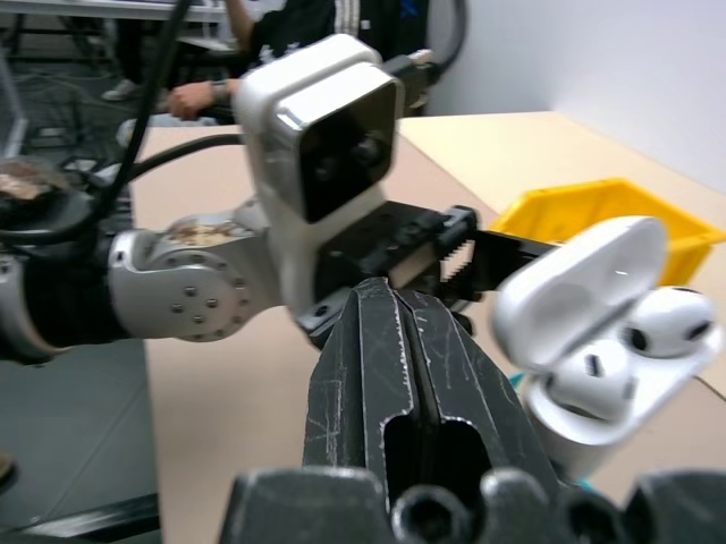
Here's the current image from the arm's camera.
- closer to viewer the open white case near (573, 426) vs point (609, 485): the open white case near (573, 426)
- point (433, 418) depth (from camera): 6.0 cm
- proximity winner point (479, 283) vs point (579, 270): point (579, 270)
- point (349, 244) observed depth: 16.1 cm
- point (631, 389) camera distance: 11.0 cm
- point (664, 169) depth from viewpoint: 72.4 cm
